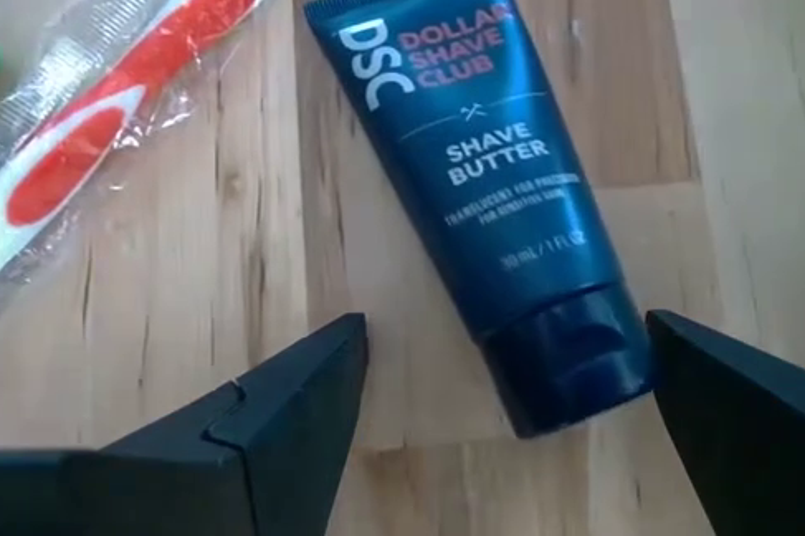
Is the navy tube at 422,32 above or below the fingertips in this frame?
above

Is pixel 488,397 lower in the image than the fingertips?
yes

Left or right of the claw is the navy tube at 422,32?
left

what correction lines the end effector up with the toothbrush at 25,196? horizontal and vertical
left: 3.8 inches, up: 1.1 inches

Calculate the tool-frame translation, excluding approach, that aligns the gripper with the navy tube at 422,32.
left: 0.8 inches, up: 2.2 inches

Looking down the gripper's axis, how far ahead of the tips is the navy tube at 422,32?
1.0 inches

